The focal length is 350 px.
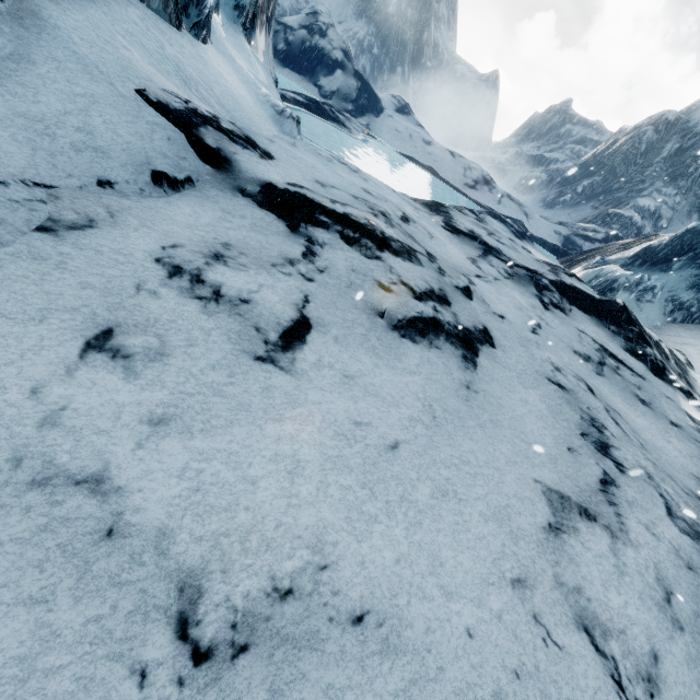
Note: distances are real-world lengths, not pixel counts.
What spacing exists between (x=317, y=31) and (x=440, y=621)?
48916mm

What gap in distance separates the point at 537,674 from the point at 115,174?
5940 millimetres

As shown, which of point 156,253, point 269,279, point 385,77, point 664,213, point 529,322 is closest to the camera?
point 156,253

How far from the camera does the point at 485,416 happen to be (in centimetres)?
445

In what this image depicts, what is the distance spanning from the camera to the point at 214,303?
325 cm

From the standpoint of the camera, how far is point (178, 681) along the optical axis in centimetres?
153

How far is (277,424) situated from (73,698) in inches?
64.3

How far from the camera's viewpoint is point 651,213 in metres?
46.9

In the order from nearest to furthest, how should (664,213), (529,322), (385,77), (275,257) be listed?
(275,257), (529,322), (664,213), (385,77)

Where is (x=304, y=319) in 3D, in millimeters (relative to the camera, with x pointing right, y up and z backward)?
(-491, 325, -3785)

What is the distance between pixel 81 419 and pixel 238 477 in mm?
980

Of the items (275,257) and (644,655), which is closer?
(644,655)

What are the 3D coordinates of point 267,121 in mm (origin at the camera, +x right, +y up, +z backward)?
(-2252, 6220, -9547)

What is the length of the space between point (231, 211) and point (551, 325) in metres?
8.29

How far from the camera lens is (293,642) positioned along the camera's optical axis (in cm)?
181

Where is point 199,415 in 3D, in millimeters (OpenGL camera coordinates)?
(-1048, -454, -2439)

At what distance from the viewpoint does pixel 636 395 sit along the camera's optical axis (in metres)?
8.54

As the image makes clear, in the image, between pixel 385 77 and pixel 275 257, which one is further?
pixel 385 77

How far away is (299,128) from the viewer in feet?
35.0

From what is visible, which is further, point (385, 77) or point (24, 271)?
point (385, 77)

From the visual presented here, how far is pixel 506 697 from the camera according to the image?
2.10 meters

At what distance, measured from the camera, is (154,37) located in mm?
6832

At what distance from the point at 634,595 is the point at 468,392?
244 centimetres
